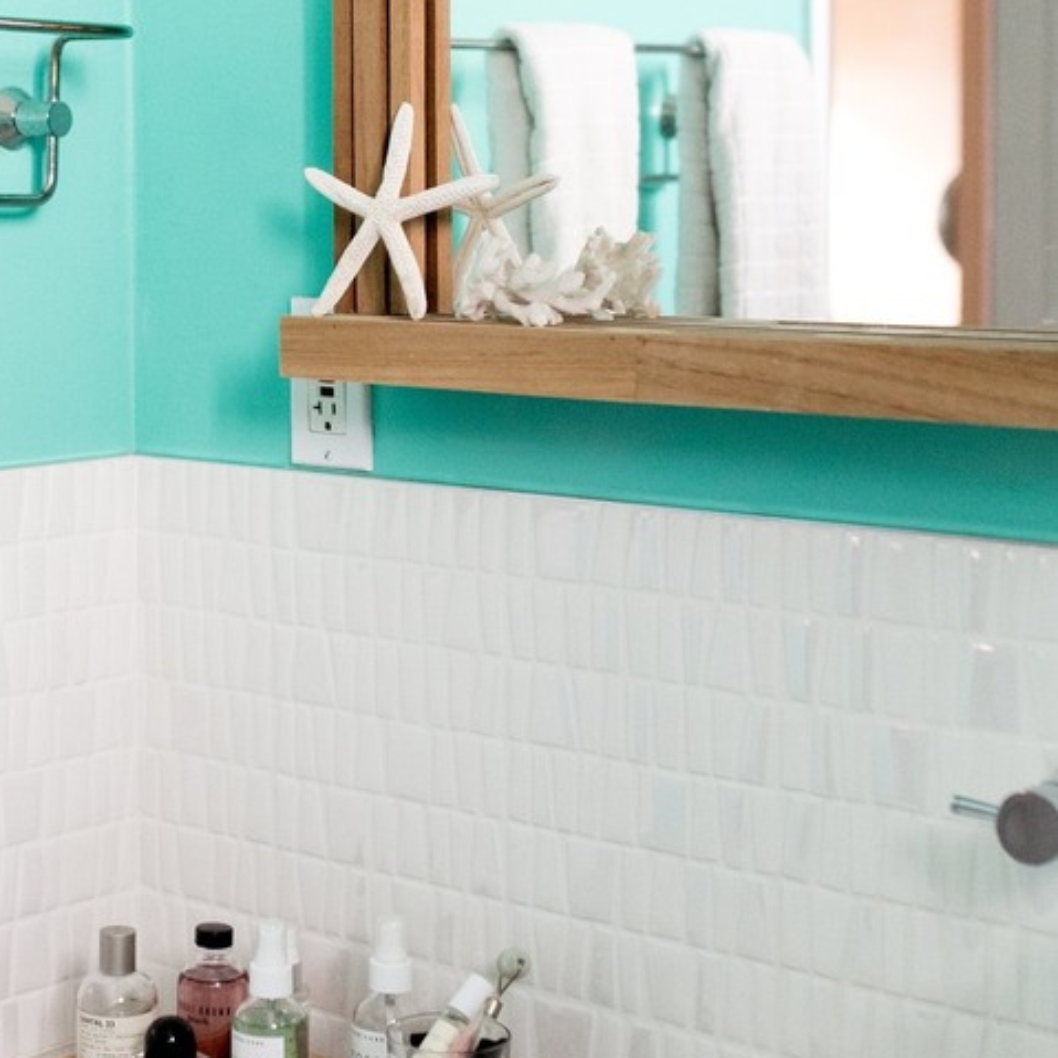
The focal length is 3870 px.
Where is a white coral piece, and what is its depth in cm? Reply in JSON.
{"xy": [557, 290], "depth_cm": 230.3}
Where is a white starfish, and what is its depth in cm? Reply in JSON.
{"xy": [392, 217], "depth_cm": 239.3}
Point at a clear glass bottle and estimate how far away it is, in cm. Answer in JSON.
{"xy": [266, 1037], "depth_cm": 237.3}
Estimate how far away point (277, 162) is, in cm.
255.0
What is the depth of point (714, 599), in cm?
229.3
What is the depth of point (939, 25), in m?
2.156
